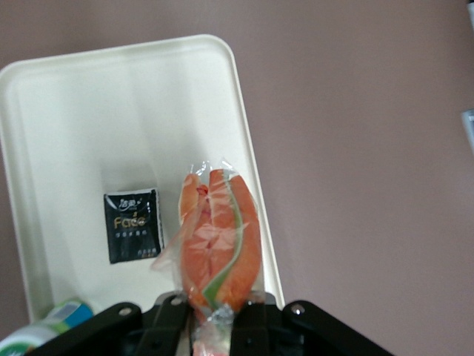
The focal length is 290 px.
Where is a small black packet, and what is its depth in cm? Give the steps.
Location: (133, 225)
Opposite edges: (129, 191), (136, 259)
Size in pixels = √((136 - 129)² + (259 - 191)²) = 68 px
True size ≈ 7.0 cm
Depth = focal length × true size / size in pixels = 290 × 7.0 / 68 = 29.9 cm
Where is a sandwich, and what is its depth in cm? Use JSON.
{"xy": [221, 240], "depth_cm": 12.8}
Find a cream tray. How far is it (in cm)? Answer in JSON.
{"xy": [96, 119], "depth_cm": 32.6}
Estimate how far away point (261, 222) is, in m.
0.34
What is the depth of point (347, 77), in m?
0.36
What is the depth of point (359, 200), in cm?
35.1
